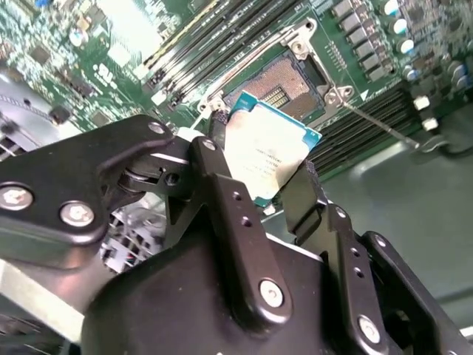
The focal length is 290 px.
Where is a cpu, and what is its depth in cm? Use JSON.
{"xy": [277, 144], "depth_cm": 14.5}
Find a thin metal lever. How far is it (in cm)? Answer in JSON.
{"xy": [393, 132], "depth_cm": 22.8}
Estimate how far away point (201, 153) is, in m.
0.10
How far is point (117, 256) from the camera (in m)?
0.29
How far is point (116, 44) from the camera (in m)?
0.20
